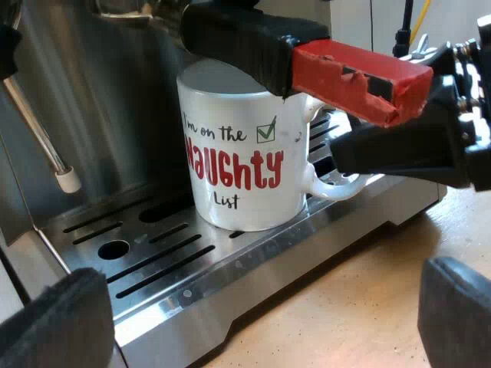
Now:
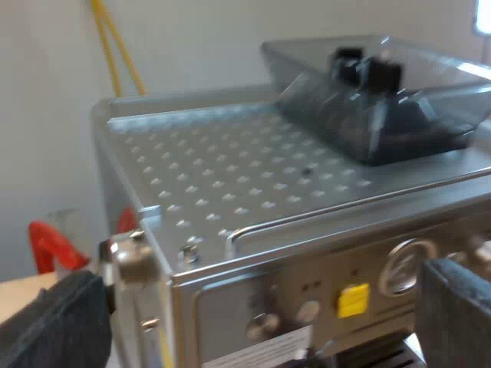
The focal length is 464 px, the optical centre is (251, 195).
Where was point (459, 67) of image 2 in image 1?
out of view
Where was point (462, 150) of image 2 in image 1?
out of view
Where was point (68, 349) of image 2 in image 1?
on the gripper
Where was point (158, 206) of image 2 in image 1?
out of view
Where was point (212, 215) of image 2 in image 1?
out of view
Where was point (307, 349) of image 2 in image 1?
out of view
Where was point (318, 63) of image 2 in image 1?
out of view
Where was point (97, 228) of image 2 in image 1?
out of view
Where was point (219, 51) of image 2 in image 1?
out of view
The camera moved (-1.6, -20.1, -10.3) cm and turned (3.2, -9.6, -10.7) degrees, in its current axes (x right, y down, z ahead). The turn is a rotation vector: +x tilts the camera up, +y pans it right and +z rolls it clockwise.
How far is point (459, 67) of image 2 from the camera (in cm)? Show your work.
In image 1: out of view, so can't triangulate
Depth ≈ 37.6 cm
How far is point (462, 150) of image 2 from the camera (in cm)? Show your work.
In image 1: out of view, so can't triangulate
Depth ≈ 35.7 cm
